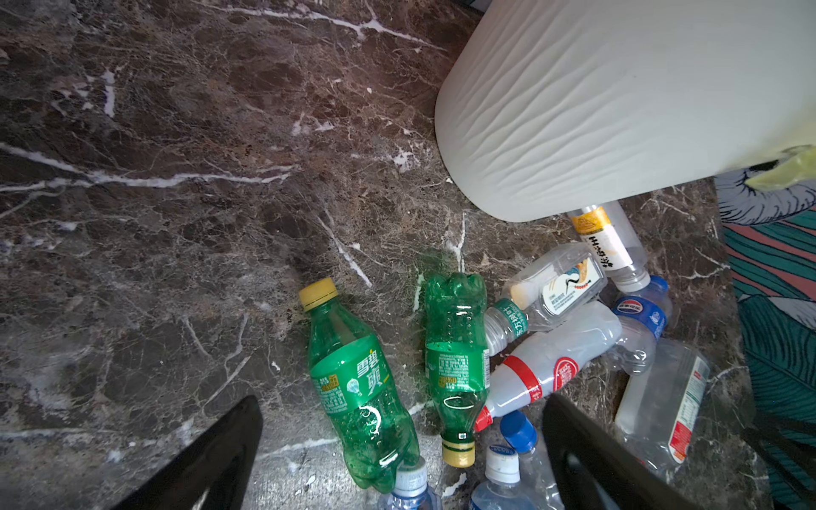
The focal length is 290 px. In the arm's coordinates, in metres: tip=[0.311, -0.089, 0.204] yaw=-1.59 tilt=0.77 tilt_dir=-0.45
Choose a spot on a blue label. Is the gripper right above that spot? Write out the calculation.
Blue label: pixel (633, 307)
Going straight down, the gripper lands at: (329, 358)
Offset right in the image ~ 0.395 m
Offset up in the image ~ 0.036 m
Image right, in the arm's axes = (cos(yaw), sin(yaw)) = (cos(-1.59), sin(-1.59)) = (-0.019, -1.000)
Image up, in the arm's axes = (-sin(yaw), cos(yaw)) = (1.000, -0.019)
Move = offset right * image right + offset up * image up = 0.395 * (-0.019, -1.000) + 0.036 * (1.000, -0.019) = (0.028, -0.396) m
Target = tip + move = (0.311, -0.089) + (0.028, -0.396) = (0.339, -0.485) m
Length of the move = sqrt(0.028**2 + (-0.396)**2) = 0.397 m
Lined up (within 0.02 m)? 0.397 >= 0.02, so no
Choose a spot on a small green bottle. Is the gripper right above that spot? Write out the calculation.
Small green bottle: pixel (349, 370)
Going straight down, the gripper lands at: (329, 358)
Offset right in the image ~ 0.015 m
Offset up in the image ~ -0.009 m
Image right, in the arm's axes = (cos(yaw), sin(yaw)) = (cos(-1.59), sin(-1.59)) = (-0.019, -1.000)
Image up, in the arm's axes = (-sin(yaw), cos(yaw)) = (1.000, -0.019)
Move = offset right * image right + offset up * image up = 0.015 * (-0.019, -1.000) + (-0.009) * (1.000, -0.019) = (-0.009, -0.015) m
Target = tip + move = (0.311, -0.089) + (-0.009, -0.015) = (0.302, -0.104) m
Length of the move = sqrt((-0.009)**2 + (-0.015)**2) = 0.017 m
Lined up (within 0.02 m)? 0.017 < 0.02, so yes
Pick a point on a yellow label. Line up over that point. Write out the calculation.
Yellow label: pixel (590, 222)
Going straight down, the gripper lands at: (329, 358)
Offset right in the image ~ 0.339 m
Offset up in the image ~ 0.141 m
Image right, in the arm's axes = (cos(yaw), sin(yaw)) = (cos(-1.59), sin(-1.59)) = (-0.019, -1.000)
Image up, in the arm's axes = (-sin(yaw), cos(yaw)) = (1.000, -0.019)
Move = offset right * image right + offset up * image up = 0.339 * (-0.019, -1.000) + 0.141 * (1.000, -0.019) = (0.135, -0.342) m
Target = tip + move = (0.311, -0.089) + (0.135, -0.342) = (0.446, -0.431) m
Length of the move = sqrt(0.135**2 + (-0.342)**2) = 0.368 m
Already lined up (within 0.02 m)? 0.368 >= 0.02, so no
